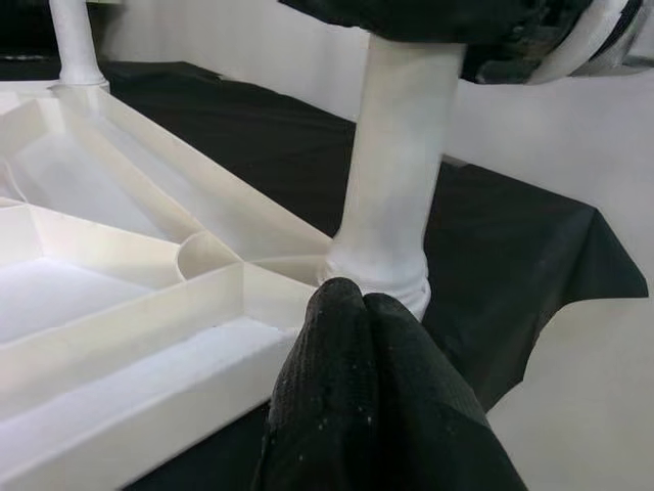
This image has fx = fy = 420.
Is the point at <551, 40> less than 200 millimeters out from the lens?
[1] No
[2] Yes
2
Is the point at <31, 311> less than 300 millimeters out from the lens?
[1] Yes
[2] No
1
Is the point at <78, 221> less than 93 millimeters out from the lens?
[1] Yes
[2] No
2
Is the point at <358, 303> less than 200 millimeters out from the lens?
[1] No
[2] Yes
2
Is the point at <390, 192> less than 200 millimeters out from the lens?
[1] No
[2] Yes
2
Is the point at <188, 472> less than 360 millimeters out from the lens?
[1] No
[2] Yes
2
